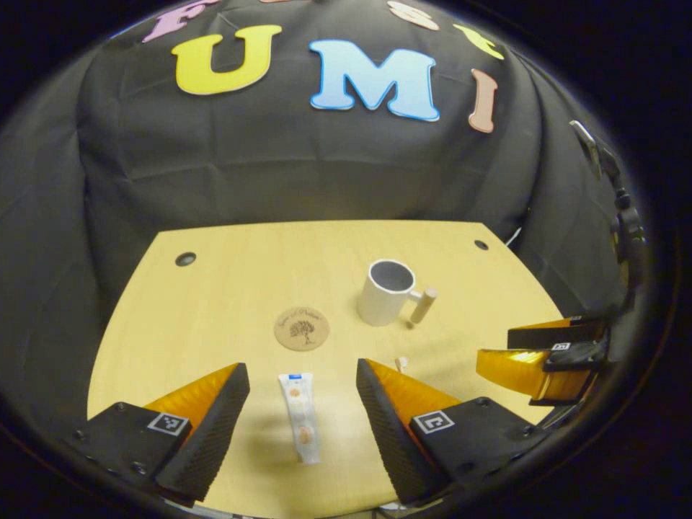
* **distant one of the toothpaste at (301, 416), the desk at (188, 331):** The desk.
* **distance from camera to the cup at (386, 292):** 331 mm.
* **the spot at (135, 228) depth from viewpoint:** 662 mm.
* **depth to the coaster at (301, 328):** 380 mm.
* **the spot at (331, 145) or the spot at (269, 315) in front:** The spot at (269, 315).
